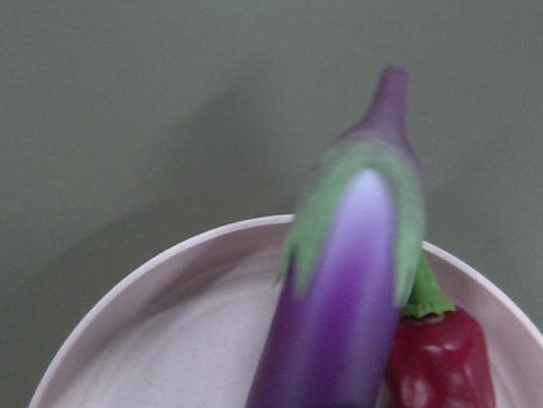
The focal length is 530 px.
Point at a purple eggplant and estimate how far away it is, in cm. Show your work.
Position in the image: (355, 234)
Edges: (287, 236), (416, 269)
Apparent span = √((416 - 287)² + (269 - 236)²) = 133 px
Actual span ≈ 4.4 cm
Depth = focal length · actual span / apparent span = 530 · 4.4 / 133 = 17.5 cm
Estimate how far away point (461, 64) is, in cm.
23.4
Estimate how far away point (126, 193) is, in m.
0.222
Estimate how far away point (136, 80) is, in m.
0.231
